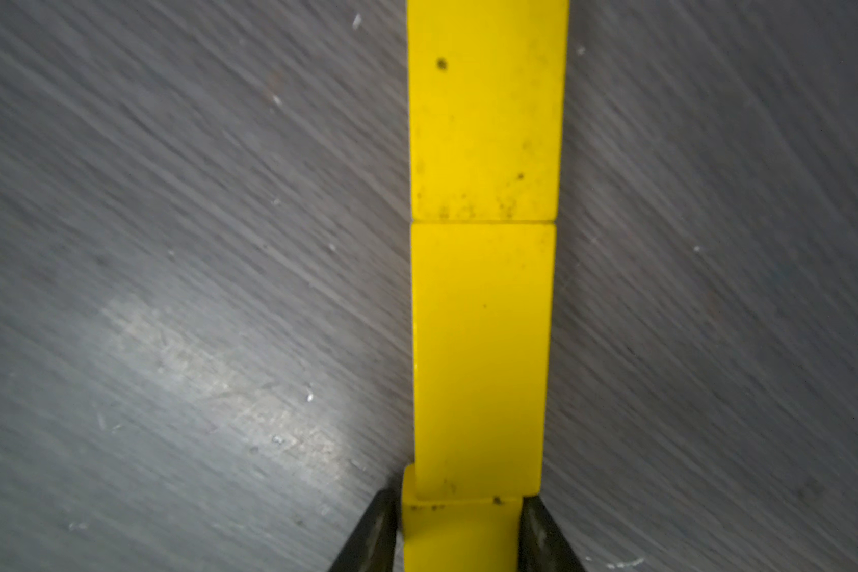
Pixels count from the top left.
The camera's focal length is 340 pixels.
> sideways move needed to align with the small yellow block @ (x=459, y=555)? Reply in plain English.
Taken left-right from the claw, the small yellow block @ (x=459, y=555) is located 2 mm left.
